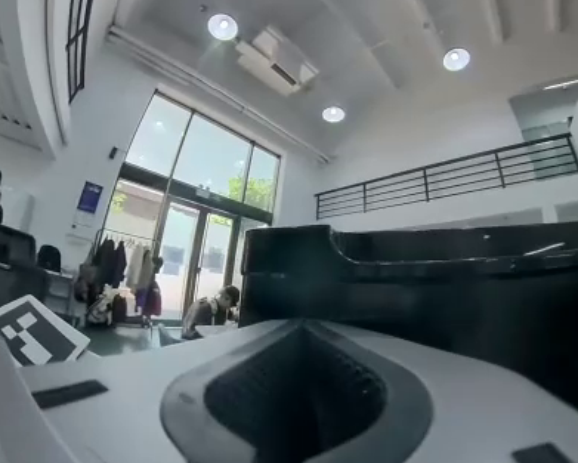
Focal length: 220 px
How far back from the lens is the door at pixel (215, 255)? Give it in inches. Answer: around 180.7 inches
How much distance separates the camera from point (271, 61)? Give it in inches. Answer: around 132.0 inches
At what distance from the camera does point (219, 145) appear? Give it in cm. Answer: around 479.1 centimetres
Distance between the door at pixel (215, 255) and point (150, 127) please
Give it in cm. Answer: around 285.4 centimetres
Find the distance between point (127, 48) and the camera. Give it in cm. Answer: around 288.9 centimetres
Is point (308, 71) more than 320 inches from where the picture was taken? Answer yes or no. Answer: no
